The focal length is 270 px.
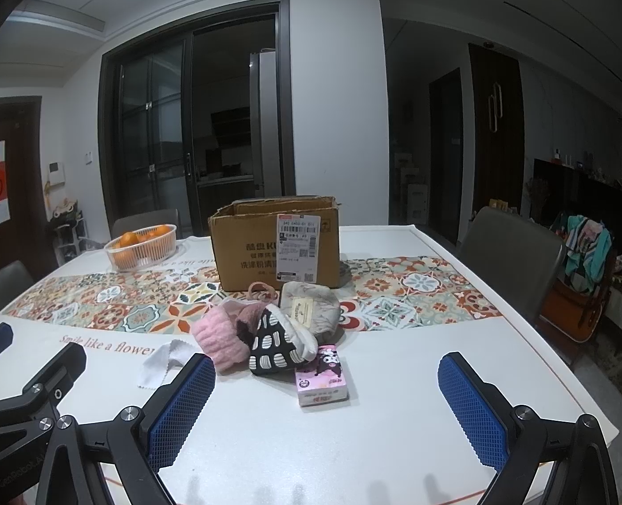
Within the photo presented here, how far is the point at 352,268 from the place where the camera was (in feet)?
1.985

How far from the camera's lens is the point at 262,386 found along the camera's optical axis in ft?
0.951

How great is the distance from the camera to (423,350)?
12.92 inches

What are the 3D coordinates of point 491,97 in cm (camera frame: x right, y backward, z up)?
(174.2, -195.0, 159.6)

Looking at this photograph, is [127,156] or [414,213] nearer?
[127,156]

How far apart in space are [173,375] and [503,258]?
67.2 cm

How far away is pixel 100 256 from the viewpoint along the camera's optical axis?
87.1 centimetres

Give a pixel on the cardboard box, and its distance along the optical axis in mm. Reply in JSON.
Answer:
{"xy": [277, 249], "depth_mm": 483}

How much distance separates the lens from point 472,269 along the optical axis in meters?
0.606

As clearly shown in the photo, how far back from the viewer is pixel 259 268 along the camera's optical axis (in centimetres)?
49.7

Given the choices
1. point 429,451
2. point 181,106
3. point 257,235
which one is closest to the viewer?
point 429,451

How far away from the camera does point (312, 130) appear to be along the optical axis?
1569 mm

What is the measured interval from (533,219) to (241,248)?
2.978 metres

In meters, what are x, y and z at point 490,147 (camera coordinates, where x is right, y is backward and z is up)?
(1.762, -2.165, 1.098)

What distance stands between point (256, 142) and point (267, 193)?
15.29 inches

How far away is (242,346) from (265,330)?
3.7 centimetres

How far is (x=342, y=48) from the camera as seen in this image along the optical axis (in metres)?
1.372

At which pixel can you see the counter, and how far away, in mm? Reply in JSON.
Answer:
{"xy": [366, 448], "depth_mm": 203}

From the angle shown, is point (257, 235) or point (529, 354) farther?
point (257, 235)
